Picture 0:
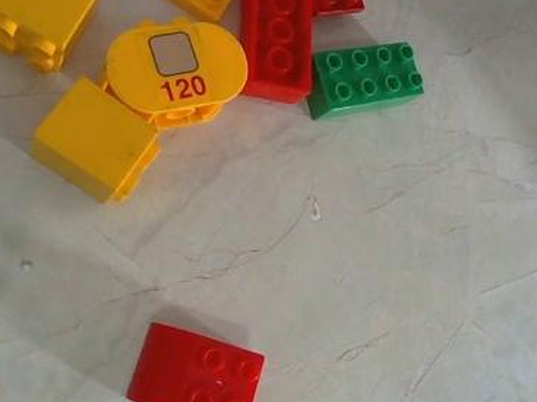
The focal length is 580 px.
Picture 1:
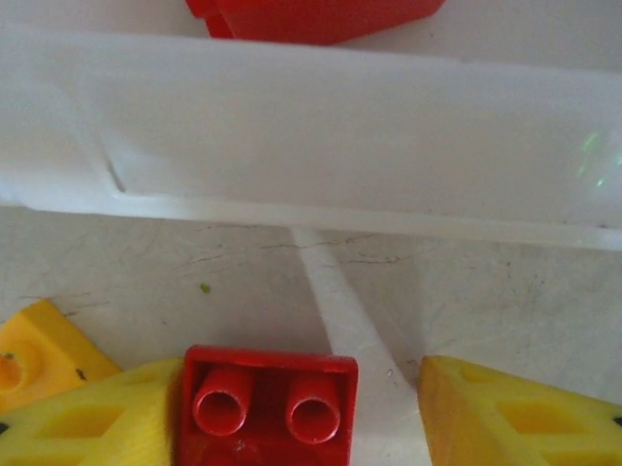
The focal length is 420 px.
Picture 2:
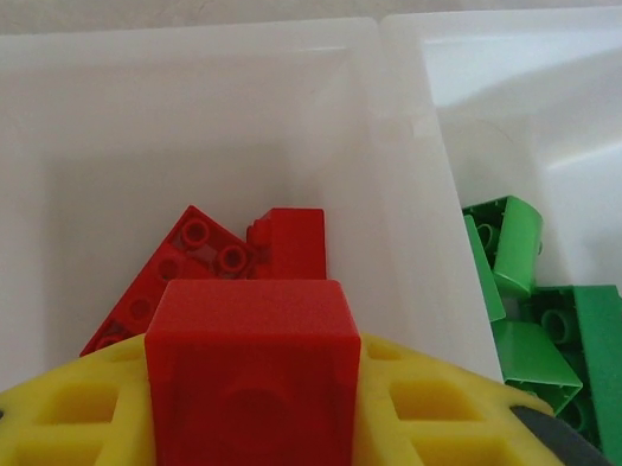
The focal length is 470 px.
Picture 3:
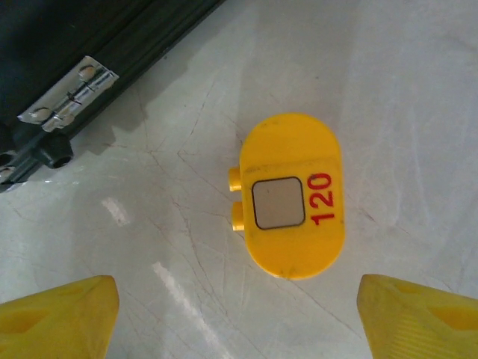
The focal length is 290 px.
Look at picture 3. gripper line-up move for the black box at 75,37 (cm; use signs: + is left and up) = [+4.6, +7.3]
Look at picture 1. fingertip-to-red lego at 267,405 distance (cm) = 1.5
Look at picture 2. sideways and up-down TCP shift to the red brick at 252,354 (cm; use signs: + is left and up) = [+0.0, +1.6]
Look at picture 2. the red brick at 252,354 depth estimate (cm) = 7.3
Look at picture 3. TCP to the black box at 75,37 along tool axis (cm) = 2.5
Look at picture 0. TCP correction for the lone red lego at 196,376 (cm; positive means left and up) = [+3.2, -11.1]
